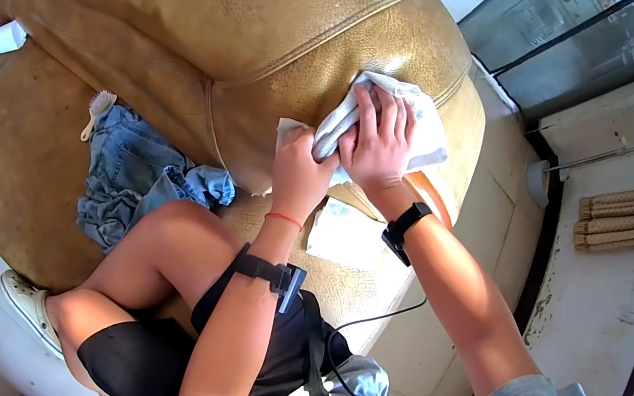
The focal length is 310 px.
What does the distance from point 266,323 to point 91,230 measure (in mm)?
503

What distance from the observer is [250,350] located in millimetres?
332

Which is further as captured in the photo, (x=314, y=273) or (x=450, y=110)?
(x=314, y=273)

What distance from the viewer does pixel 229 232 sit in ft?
1.537

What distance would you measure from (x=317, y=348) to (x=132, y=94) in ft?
2.107

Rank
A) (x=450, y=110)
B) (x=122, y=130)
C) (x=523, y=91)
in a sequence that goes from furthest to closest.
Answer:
(x=523, y=91) > (x=122, y=130) > (x=450, y=110)

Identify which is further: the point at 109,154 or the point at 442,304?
the point at 109,154

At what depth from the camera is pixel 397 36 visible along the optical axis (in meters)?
0.398

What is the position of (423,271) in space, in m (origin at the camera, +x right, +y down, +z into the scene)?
(0.142, 0.095, 0.388)

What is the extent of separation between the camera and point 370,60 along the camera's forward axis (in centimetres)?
39.7

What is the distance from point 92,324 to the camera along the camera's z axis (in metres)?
0.385

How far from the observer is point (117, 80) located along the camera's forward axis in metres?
0.577

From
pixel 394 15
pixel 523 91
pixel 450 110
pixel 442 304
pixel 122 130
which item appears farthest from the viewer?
pixel 523 91

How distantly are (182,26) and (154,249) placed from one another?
0.355 metres

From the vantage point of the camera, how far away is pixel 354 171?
0.435 metres

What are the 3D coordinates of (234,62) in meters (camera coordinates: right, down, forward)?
(-0.117, -0.204, 0.427)

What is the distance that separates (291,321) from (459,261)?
27.4 centimetres

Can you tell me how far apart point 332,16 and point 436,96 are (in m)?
0.200

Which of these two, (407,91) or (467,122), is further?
(467,122)

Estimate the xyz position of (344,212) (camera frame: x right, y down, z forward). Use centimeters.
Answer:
(5.4, 2.8, 61.0)

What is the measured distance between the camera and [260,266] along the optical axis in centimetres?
35.0

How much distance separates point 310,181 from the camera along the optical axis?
1.295 feet

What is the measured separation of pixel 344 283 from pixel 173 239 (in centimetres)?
37.1
